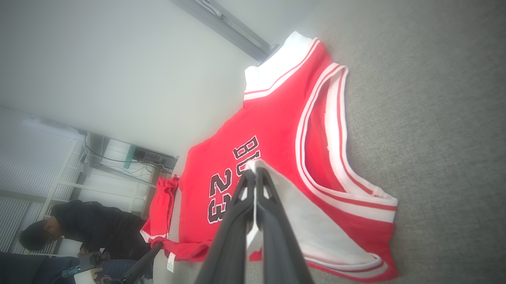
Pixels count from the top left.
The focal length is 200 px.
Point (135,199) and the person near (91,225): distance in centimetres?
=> 79.0cm.
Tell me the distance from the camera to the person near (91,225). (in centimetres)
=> 132.3cm.
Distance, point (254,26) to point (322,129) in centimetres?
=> 53.7cm.
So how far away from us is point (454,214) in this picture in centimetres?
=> 11.0cm.
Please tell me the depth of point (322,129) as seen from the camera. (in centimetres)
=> 20.5cm.
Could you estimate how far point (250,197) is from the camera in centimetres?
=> 8.1cm.
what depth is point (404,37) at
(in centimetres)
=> 17.6cm.
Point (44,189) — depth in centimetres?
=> 172.1cm.
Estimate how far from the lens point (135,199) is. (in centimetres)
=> 209.8cm.
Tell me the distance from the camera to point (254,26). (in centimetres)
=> 60.8cm.
